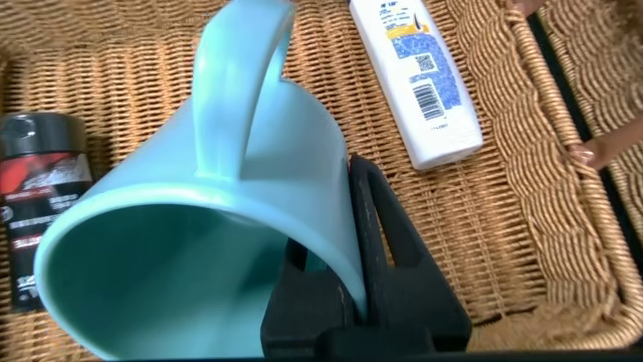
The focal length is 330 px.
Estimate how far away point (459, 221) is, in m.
0.24
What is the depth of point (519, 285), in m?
0.23
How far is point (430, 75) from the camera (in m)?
0.23
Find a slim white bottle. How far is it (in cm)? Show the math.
Pixel: (414, 64)
Endpoints: (382, 89), (452, 60)
Span in the image = √((452 − 382)² + (89 − 60)²) = 76 px
True span ≈ 5.6 cm
Distance from the camera = focal length × true span / span in the image = 330 × 5.6 / 76 = 24.3 cm
